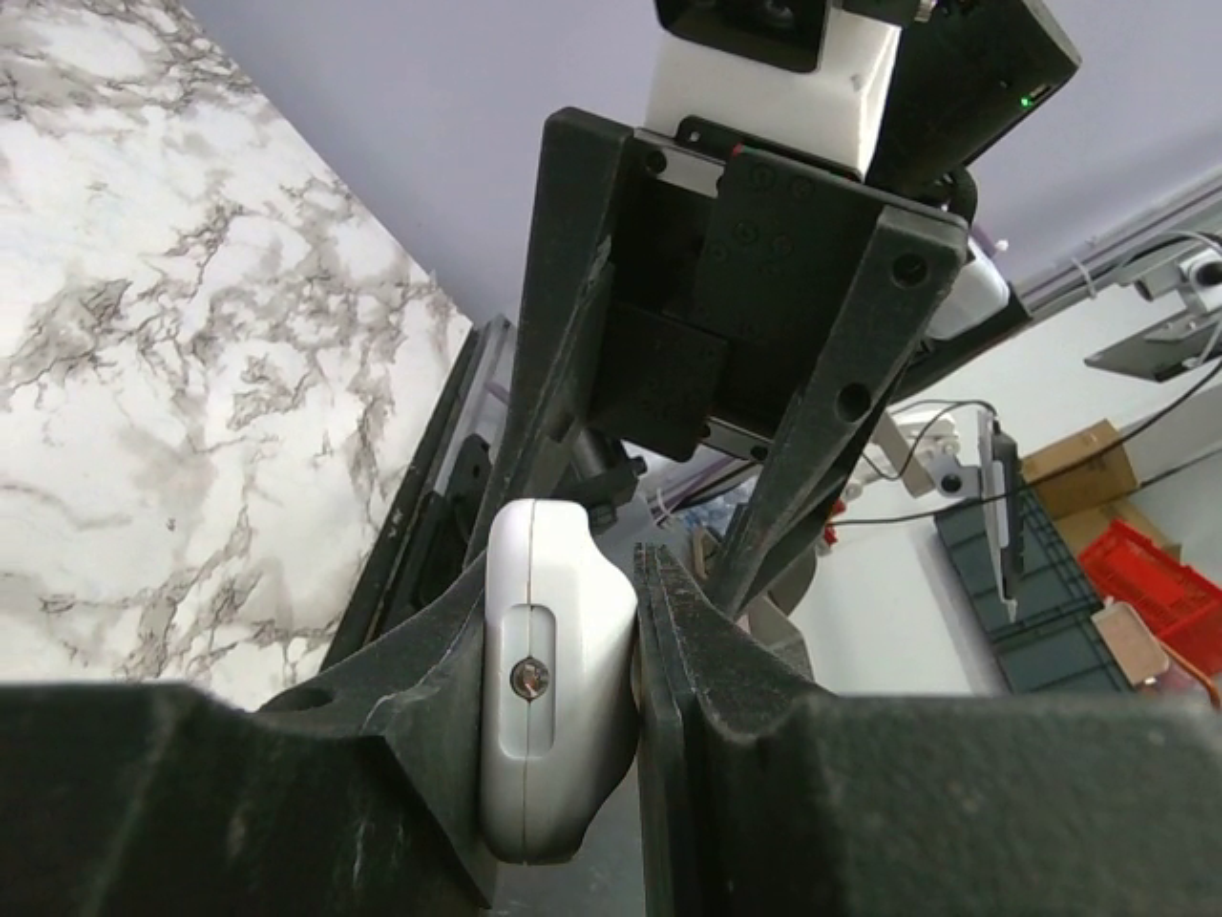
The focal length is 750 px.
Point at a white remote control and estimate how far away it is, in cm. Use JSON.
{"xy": [554, 650], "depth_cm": 9.1}
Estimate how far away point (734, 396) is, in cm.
21.6
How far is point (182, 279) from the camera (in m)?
0.461
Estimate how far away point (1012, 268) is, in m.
0.742
